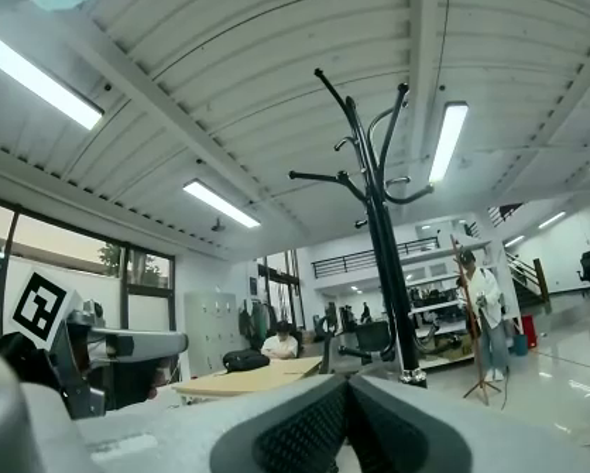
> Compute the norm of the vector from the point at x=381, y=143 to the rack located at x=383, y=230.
2.21 meters
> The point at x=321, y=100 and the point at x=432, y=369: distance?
3.72 meters
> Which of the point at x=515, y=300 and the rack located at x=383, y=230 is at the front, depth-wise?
the rack located at x=383, y=230
